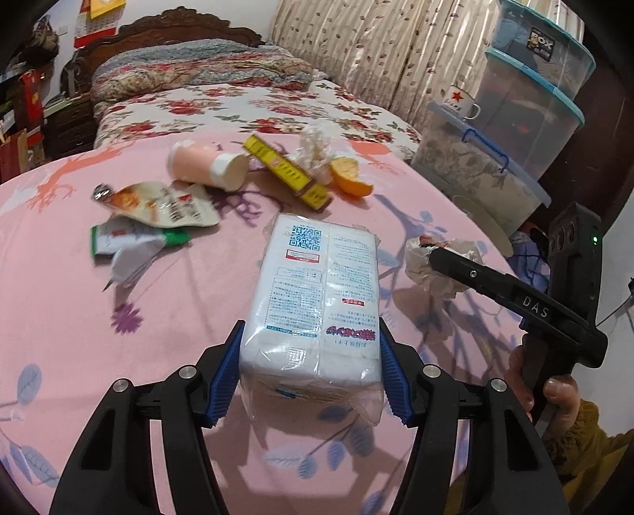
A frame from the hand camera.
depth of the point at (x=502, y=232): 53 cm
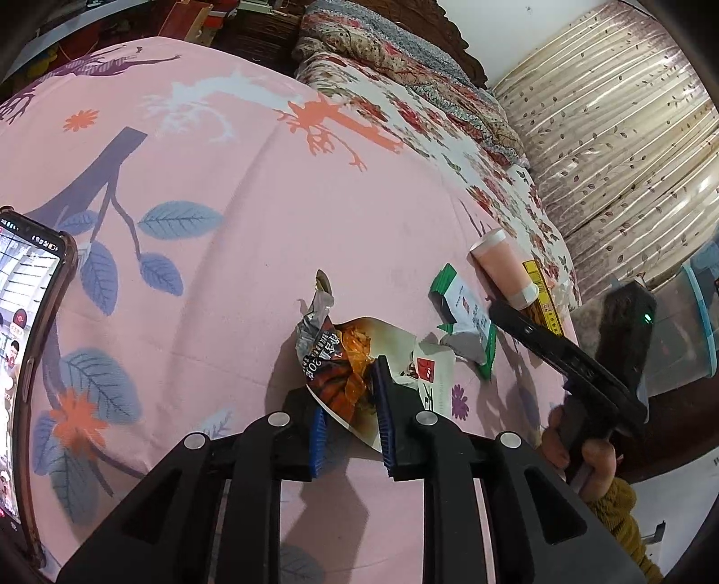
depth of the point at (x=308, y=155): 21 cm
